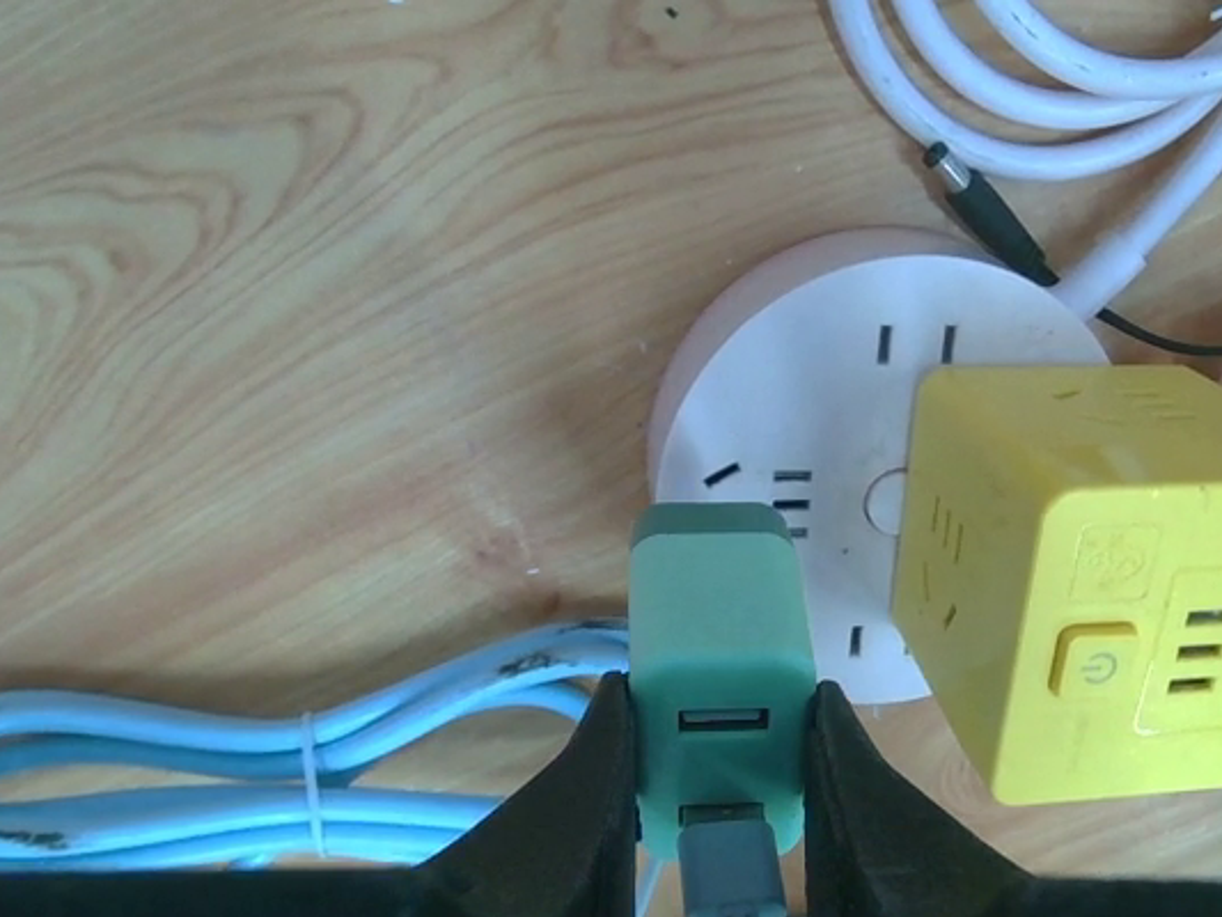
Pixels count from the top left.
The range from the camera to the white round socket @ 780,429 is 0.19 metres.
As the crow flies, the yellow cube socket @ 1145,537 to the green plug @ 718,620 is 0.06 metres.
